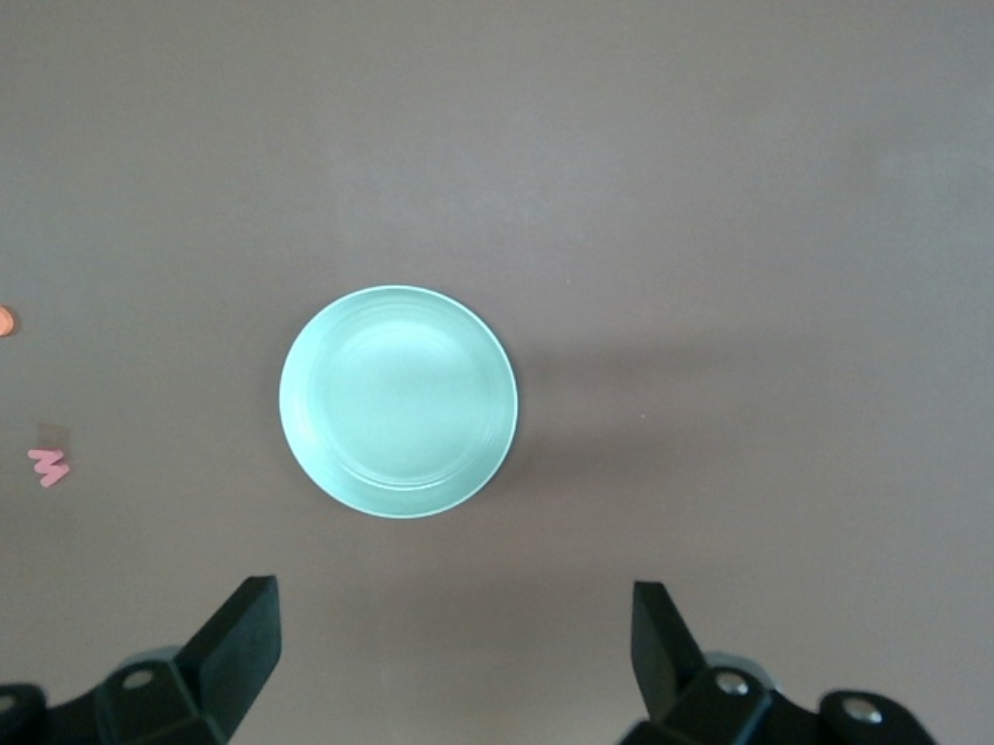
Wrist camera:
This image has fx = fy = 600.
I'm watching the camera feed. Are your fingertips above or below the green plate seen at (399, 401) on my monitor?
In the photo, the fingertips are below the green plate seen at (399, 401).
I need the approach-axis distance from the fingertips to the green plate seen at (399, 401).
Still 14.2 inches.
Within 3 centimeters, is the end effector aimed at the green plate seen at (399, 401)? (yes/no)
No.
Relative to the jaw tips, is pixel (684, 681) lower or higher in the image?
In the image, pixel (684, 681) appears lower than the jaw tips.
